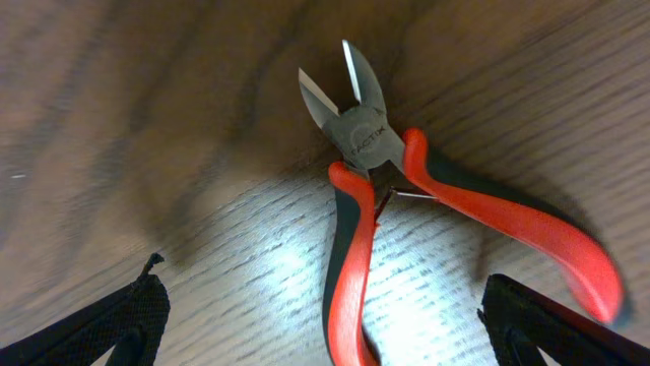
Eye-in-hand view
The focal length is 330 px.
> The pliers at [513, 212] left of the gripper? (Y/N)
N
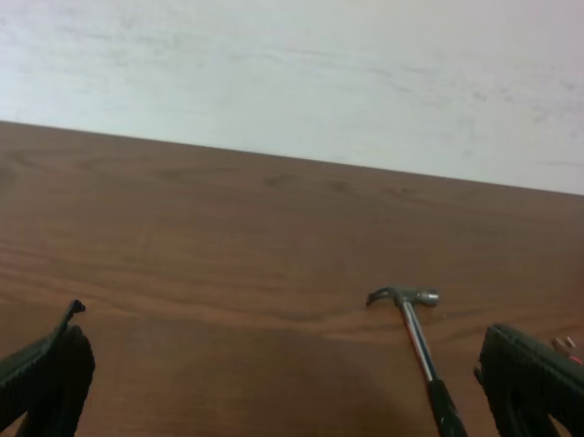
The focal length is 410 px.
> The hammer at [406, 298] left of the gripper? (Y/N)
N
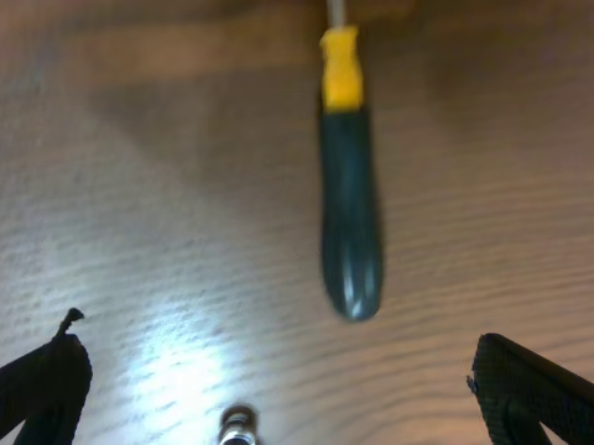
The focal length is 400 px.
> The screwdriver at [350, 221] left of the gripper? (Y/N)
N
